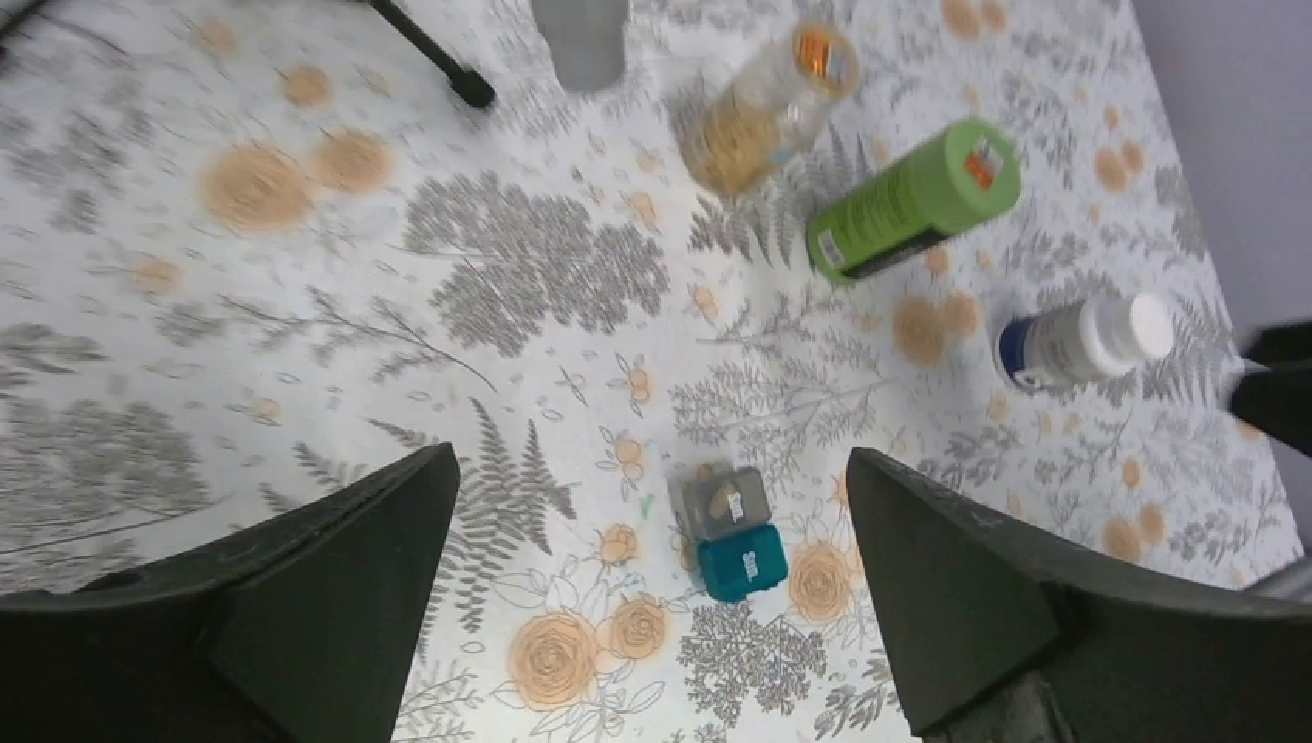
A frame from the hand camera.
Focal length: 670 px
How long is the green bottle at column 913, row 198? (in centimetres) 12 centimetres
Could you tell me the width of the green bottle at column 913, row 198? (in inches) 2 inches
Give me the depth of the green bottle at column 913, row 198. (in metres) 0.32 metres
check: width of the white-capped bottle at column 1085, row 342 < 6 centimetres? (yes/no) yes
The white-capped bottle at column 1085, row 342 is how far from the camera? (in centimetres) 39 centimetres
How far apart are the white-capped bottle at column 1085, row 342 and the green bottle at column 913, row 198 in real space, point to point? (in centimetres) 16 centimetres
